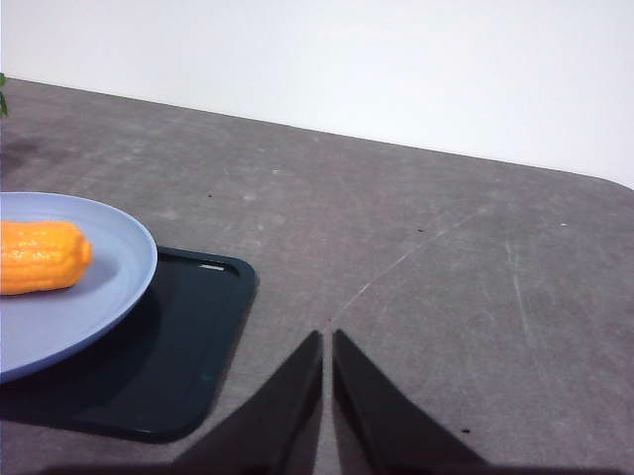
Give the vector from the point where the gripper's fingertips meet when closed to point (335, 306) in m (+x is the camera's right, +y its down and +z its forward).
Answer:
(0.007, 0.025, 0.225)

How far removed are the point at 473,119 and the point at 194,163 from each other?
42.3 cm

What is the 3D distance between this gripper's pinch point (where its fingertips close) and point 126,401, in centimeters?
17.2

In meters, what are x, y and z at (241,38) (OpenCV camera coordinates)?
(-0.123, -0.291, 0.658)

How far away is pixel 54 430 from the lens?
225mm

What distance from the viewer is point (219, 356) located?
276 millimetres

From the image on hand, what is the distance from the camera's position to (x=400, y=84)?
2.203 ft

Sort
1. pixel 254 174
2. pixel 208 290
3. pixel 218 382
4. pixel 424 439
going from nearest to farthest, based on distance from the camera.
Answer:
pixel 424 439
pixel 218 382
pixel 208 290
pixel 254 174

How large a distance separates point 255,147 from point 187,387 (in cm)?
41.7

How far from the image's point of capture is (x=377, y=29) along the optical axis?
2.089 ft

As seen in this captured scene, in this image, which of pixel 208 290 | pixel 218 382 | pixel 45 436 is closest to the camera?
pixel 45 436

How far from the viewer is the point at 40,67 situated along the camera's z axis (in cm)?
70.8

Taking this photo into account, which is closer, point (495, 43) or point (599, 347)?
point (599, 347)

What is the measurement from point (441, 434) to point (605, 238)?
566mm

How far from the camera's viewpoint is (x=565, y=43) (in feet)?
2.05

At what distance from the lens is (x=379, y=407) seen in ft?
0.26

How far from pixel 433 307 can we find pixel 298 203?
0.20 metres

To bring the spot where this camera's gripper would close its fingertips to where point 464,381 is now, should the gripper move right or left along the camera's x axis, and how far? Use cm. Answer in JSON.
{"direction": "right", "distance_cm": 9.2}

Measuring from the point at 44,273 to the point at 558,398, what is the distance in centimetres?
34.1

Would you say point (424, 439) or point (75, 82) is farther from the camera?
point (75, 82)

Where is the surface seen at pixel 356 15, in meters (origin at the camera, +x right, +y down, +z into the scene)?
(0.044, -0.311, 0.630)

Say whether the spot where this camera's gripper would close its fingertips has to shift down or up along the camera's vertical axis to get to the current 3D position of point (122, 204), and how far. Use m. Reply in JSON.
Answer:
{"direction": "up", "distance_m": 0.060}

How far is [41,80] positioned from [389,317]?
0.70m

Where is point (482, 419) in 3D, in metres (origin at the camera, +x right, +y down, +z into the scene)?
(0.097, 0.113, 0.276)

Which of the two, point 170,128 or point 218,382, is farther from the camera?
point 170,128

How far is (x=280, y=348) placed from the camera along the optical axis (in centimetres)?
29.9

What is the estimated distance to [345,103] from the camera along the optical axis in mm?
693
